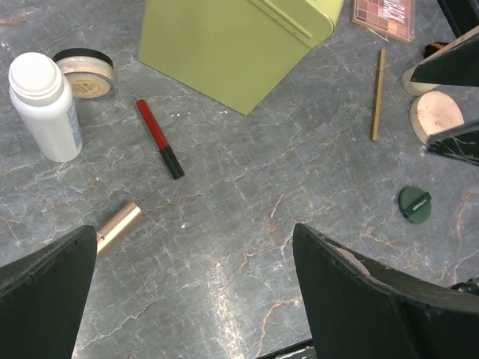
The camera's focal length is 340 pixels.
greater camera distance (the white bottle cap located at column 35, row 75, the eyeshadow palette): The eyeshadow palette
